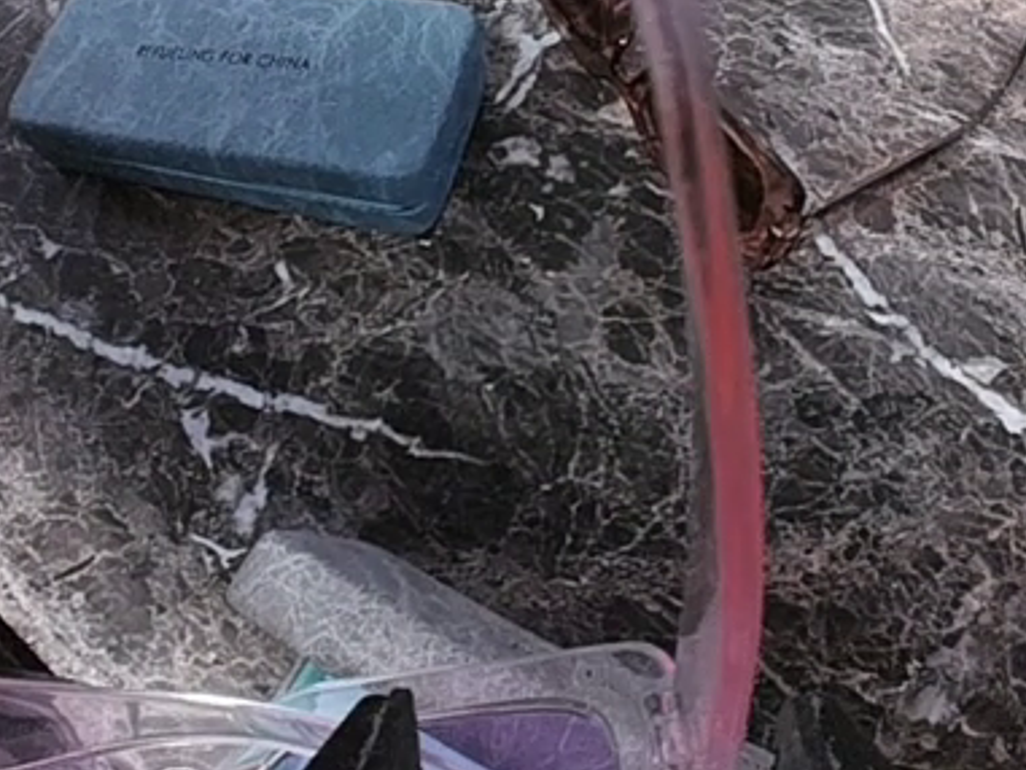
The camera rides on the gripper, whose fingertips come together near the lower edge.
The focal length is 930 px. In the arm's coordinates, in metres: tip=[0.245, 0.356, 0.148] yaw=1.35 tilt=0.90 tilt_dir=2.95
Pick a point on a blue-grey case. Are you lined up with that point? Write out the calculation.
Blue-grey case: pixel (324, 106)
Where the gripper would land if lowered straight down: (616, 713)
Offset right in the image ≈ -0.082 m
Offset up in the image ≈ 0.162 m
Image right, in the arm's axes = (cos(yaw), sin(yaw)) = (cos(1.35), sin(1.35)) = (0.219, 0.976)
Image up, in the arm's axes = (-sin(yaw), cos(yaw)) = (-0.976, 0.219)
Move = offset right · image right + offset up · image up = -0.082 · (0.219, 0.976) + 0.162 · (-0.976, 0.219) = (-0.176, -0.045) m
Goal = tip + move = (0.245, 0.356) + (-0.176, -0.045) = (0.069, 0.311) m
Length of the move = √((-0.176)² + (-0.045)²) = 0.182 m
Lined up (within 0.02 m)? 0.182 ≥ 0.02, so no
